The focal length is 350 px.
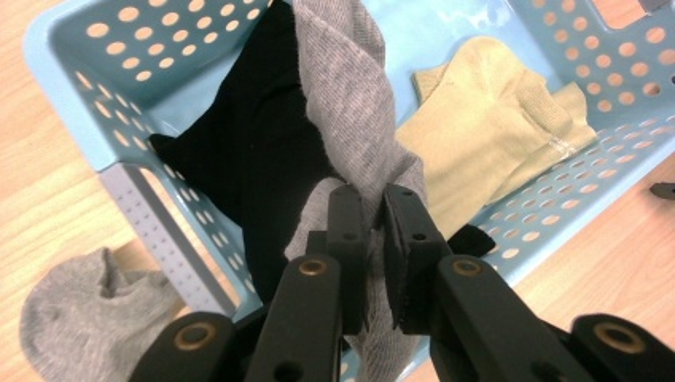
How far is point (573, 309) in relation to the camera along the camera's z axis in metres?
0.265

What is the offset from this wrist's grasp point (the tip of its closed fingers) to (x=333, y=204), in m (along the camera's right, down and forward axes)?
(-0.011, -0.003, -0.020)

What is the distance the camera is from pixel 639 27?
0.209 meters

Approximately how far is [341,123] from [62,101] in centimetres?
11.9

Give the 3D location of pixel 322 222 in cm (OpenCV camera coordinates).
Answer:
(-0.5, 1.1, 11.6)

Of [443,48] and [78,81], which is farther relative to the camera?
[443,48]

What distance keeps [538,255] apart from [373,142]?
0.123 meters

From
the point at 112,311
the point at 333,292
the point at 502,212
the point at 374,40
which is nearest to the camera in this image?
the point at 333,292

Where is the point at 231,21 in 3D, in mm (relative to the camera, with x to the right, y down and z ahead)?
(-62, -100, 204)

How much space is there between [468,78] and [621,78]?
0.098 meters

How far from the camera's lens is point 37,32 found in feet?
0.443

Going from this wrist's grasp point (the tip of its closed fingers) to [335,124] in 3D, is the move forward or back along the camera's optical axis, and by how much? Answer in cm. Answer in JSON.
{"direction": "back", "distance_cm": 2.0}

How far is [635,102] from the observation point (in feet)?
0.754

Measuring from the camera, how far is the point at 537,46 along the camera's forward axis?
0.263 meters

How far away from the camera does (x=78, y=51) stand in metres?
0.153

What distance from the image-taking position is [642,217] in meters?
0.279

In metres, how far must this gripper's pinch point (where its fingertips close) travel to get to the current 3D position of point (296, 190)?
0.108

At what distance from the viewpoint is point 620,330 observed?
2.16 inches

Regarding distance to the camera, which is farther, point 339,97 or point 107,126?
point 107,126

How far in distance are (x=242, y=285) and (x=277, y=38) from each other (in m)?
0.151

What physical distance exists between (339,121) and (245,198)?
127 mm

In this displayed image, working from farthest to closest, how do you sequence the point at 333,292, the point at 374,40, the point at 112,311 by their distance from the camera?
the point at 112,311 → the point at 374,40 → the point at 333,292

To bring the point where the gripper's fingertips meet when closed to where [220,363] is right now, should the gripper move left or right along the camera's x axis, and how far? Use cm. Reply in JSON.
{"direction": "left", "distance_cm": 2.8}

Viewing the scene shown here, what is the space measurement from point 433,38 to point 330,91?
0.644 feet

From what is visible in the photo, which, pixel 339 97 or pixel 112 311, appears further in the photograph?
pixel 112 311

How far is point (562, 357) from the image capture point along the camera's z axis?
0.048 metres

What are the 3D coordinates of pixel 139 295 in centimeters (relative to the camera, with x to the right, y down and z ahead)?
(-9.9, 5.3, 17.3)
